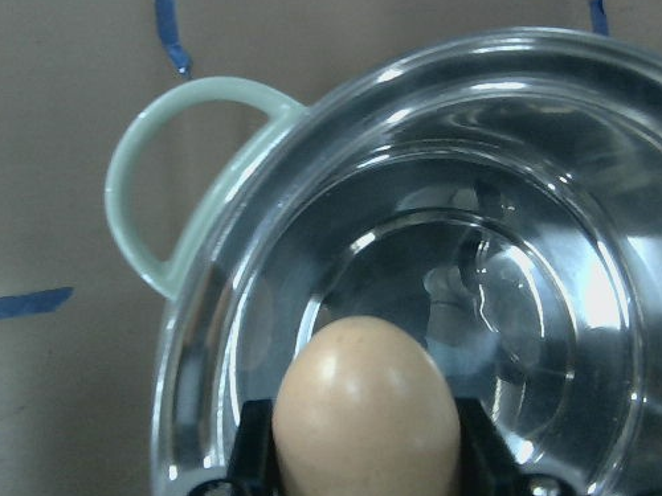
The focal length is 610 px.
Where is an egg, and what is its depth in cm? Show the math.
Pixel: (364, 421)
Edge pixels: (273, 424), (458, 424)
Apparent size = 458 - 273 = 185 px
Physical size: about 4.1 cm
Distance from the camera = focal length * physical size / apparent size = 610 * 4.1 / 185 = 13.5 cm
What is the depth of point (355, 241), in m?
0.270
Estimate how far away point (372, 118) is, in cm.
19.9
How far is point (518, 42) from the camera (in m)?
0.190
